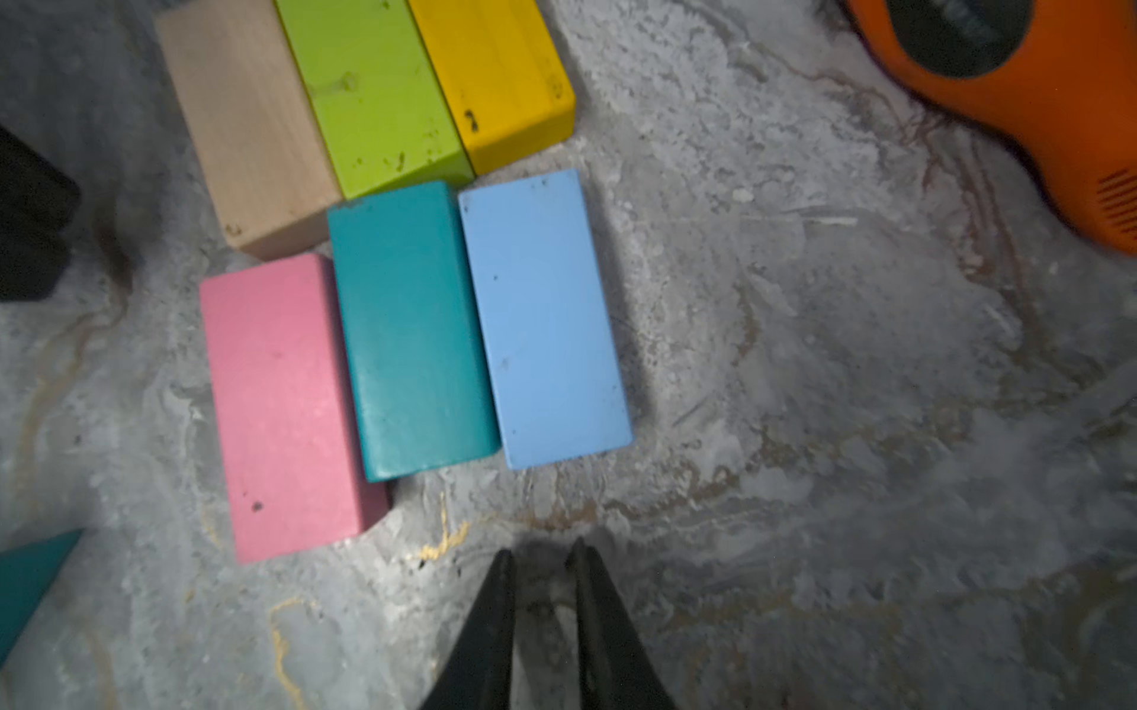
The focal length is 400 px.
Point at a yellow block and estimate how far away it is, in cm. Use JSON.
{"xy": [495, 60], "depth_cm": 9.5}
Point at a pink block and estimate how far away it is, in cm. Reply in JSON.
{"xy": [302, 496], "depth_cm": 8.5}
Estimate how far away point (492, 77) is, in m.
0.094
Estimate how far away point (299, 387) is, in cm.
8.7
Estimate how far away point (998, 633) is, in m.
0.096
